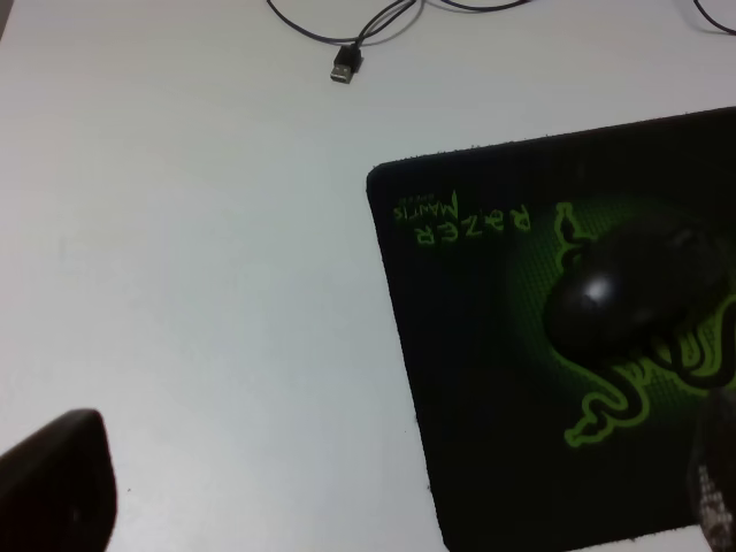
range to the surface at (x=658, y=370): 0.373 m
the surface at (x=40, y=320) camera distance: 0.402 m
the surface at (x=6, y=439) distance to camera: 0.366 m
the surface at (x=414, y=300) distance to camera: 0.398 m
